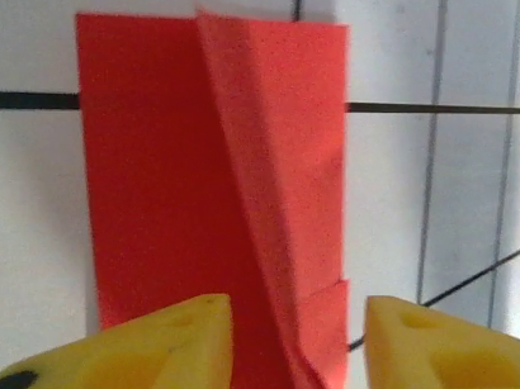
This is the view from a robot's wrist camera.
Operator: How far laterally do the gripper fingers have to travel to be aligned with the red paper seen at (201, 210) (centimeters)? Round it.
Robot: 3 cm to the left.
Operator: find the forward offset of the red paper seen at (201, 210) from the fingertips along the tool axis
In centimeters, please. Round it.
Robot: Roughly 5 cm.
